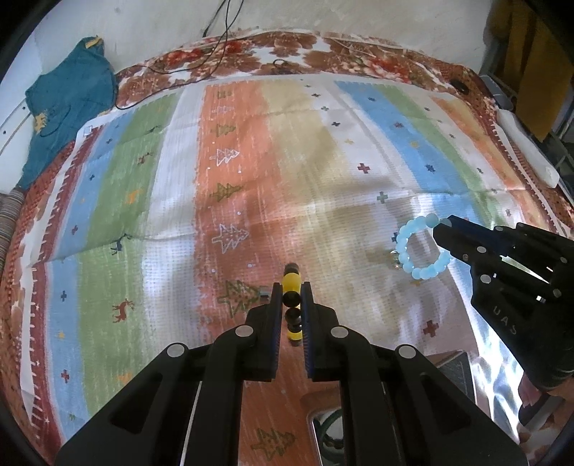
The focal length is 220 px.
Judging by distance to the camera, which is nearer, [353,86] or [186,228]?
[186,228]

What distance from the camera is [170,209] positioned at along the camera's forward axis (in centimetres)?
24.2

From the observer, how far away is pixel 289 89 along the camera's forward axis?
0.401 meters

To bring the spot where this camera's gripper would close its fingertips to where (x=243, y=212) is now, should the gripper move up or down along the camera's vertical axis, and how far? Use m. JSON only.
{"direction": "up", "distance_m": 0.062}

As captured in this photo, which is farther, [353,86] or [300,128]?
[353,86]

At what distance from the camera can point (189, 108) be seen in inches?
13.84

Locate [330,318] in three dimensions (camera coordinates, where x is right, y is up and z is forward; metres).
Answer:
(0.017, -0.036, 0.090)

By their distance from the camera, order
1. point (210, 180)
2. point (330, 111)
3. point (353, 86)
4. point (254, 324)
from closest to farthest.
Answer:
1. point (254, 324)
2. point (210, 180)
3. point (330, 111)
4. point (353, 86)

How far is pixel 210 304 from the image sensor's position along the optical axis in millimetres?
195

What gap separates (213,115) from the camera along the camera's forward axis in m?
0.338

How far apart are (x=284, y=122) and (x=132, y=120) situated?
0.352 meters

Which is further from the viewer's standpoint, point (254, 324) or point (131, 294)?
point (131, 294)

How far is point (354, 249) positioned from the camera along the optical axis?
9.16 inches

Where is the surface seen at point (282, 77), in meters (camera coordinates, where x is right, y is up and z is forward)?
(-0.021, 0.390, 0.440)

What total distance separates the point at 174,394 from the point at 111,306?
21.6 centimetres

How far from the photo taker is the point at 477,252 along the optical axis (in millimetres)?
99

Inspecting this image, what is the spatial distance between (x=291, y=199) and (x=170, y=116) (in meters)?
0.315

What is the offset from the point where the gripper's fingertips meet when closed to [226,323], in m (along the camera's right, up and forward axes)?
(-0.060, -0.046, 0.058)

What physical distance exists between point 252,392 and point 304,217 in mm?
190

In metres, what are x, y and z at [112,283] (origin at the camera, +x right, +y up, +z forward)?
(-0.209, -0.055, 0.190)

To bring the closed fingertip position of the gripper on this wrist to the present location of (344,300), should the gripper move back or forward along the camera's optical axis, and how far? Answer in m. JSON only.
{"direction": "forward", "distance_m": 0.077}

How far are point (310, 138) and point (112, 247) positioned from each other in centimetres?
32.0

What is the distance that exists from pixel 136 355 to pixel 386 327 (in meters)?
0.257

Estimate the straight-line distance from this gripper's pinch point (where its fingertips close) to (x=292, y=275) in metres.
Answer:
0.011

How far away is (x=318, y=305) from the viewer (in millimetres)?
98

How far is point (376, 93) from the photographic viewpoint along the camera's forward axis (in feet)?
1.438

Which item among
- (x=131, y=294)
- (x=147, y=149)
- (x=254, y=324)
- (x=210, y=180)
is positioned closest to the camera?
(x=254, y=324)
